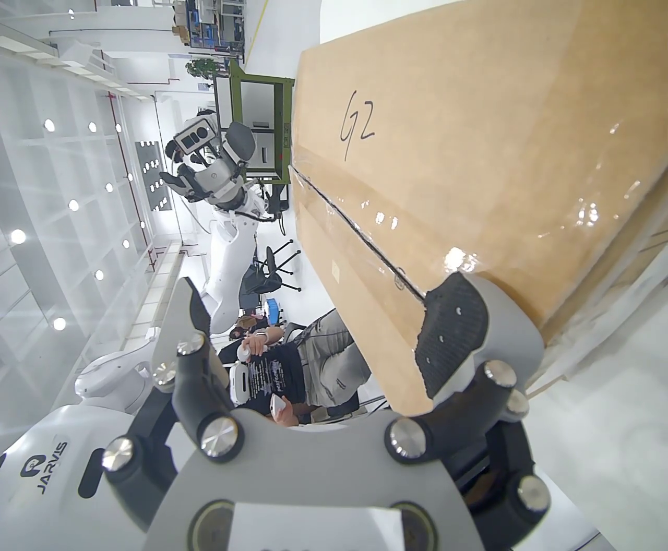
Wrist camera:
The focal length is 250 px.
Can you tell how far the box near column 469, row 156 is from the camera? 9 centimetres
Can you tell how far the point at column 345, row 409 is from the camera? 113 centimetres
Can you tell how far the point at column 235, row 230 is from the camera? 52 centimetres
